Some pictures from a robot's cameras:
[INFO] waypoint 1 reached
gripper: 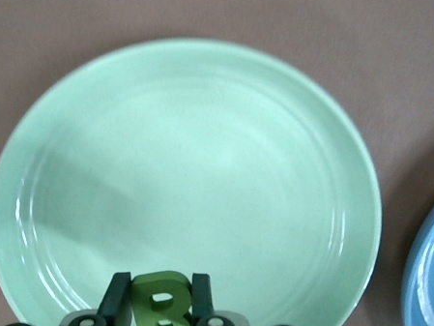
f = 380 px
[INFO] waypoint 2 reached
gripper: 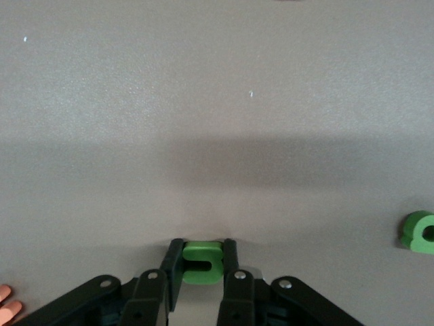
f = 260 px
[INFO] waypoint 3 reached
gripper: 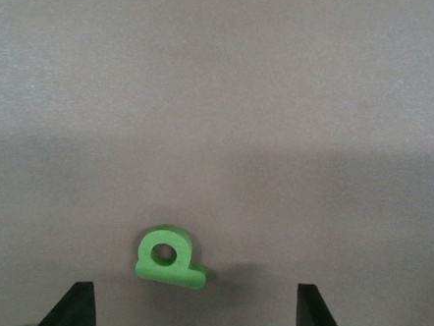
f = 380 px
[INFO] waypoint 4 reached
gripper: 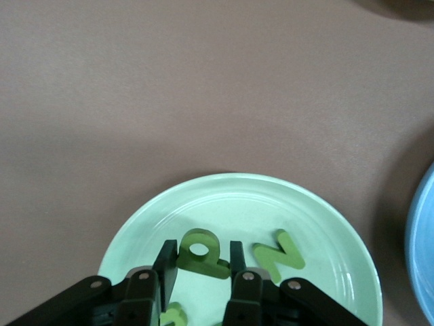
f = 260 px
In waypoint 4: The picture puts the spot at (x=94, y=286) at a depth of 10.7 centimetres.
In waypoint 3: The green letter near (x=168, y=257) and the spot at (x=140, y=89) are 7.9 centimetres apart.
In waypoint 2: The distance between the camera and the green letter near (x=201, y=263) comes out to 15.5 centimetres.
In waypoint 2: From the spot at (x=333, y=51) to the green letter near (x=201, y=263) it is 14.3 centimetres.
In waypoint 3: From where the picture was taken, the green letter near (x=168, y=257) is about 17.9 centimetres away.
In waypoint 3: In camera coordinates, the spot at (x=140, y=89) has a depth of 17.1 centimetres.
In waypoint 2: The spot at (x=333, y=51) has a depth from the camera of 14.7 centimetres.
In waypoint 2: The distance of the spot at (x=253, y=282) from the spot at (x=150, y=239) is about 7.2 centimetres.
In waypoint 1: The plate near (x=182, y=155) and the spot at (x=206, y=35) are 6.2 centimetres apart.
